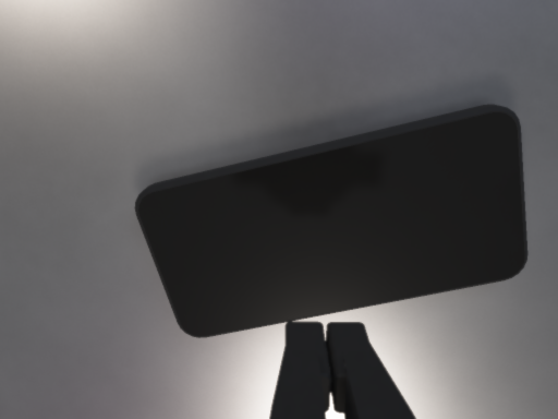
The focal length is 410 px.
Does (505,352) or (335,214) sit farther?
(505,352)

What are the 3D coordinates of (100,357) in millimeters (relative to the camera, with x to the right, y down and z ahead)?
(-81, 67, 189)

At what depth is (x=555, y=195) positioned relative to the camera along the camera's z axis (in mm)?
157

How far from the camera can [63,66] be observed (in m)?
0.147

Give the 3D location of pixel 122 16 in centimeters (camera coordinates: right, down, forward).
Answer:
(-5.3, -6.5, 14.1)

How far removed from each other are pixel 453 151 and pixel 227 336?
120 millimetres

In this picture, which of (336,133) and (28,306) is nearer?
(336,133)

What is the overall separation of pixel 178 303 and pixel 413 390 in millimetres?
113

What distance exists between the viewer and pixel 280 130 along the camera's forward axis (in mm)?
152

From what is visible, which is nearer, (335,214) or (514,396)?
(335,214)

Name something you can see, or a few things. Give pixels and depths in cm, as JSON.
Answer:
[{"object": "phone", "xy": [342, 223], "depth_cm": 15.4}]

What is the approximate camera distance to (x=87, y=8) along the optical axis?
140 mm

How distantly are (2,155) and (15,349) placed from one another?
0.091 m

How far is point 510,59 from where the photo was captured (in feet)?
0.463

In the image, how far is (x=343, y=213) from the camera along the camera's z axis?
15.3 centimetres

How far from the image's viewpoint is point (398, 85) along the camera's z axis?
145 millimetres

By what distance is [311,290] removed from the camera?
164mm

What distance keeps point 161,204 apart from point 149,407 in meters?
0.107
